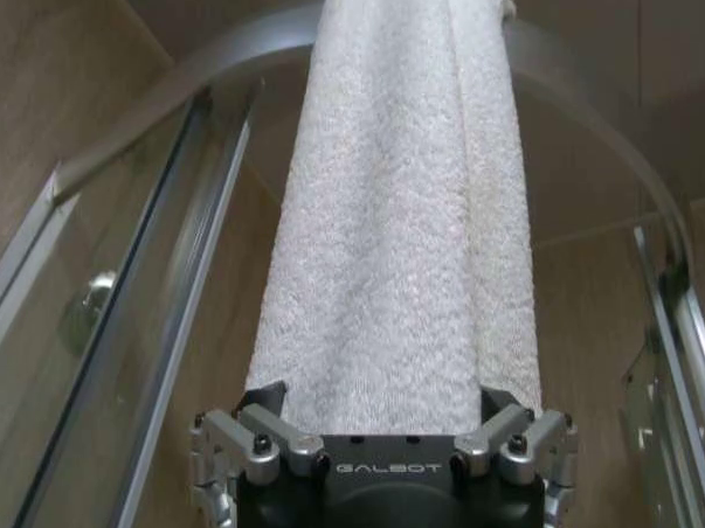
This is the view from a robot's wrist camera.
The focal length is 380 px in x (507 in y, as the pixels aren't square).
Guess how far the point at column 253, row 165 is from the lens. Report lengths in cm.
About 102.0 cm.

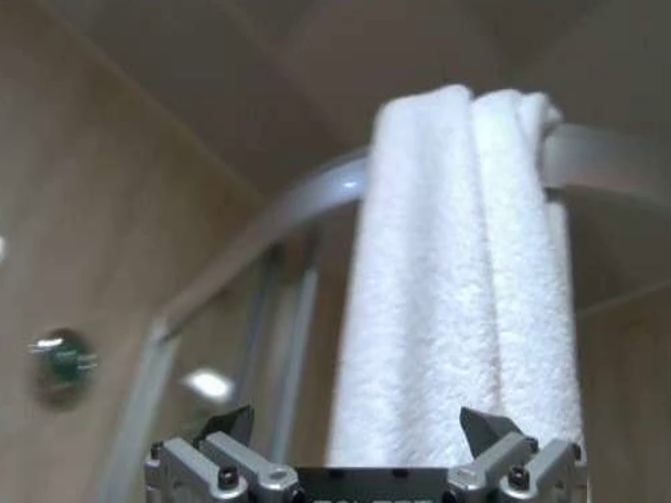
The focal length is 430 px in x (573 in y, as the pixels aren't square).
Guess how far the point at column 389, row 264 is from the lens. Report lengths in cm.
About 34.2 cm.

